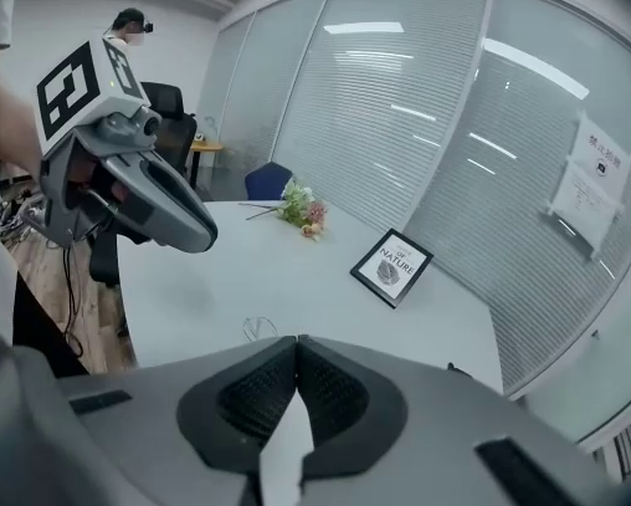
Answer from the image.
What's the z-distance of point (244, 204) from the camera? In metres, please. 0.640 metres
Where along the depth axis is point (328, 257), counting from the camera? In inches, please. 21.6 inches
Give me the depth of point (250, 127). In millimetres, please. 1537 millimetres
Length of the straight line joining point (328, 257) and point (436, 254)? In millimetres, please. 621 millimetres
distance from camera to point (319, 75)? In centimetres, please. 97.7 centimetres
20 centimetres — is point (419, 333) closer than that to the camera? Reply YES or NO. NO
